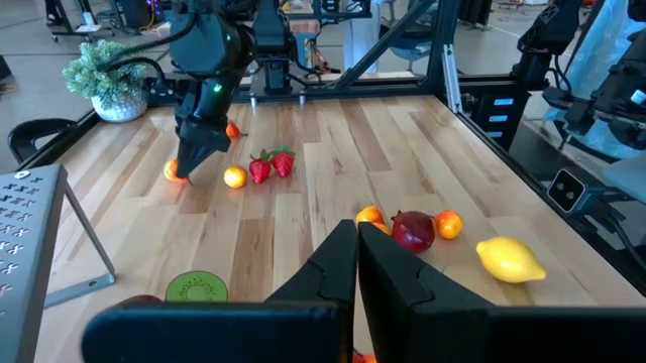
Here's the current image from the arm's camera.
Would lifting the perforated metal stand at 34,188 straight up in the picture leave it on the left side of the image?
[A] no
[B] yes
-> B
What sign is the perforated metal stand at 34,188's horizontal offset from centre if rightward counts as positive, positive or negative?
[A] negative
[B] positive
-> A
